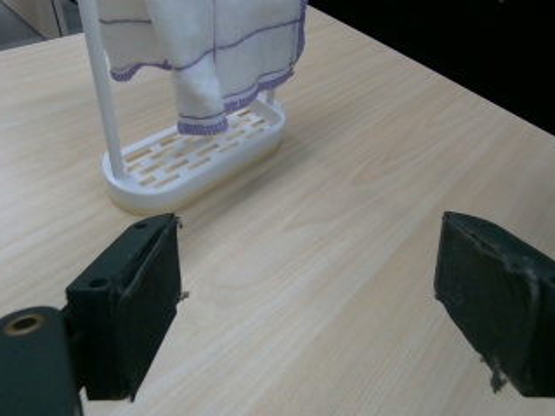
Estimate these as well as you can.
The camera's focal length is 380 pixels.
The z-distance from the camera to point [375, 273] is 27.5 centimeters.
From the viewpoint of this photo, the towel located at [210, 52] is 20.6 centimeters away.
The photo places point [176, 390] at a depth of 20.1 centimeters.
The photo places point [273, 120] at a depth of 34.5 centimeters.
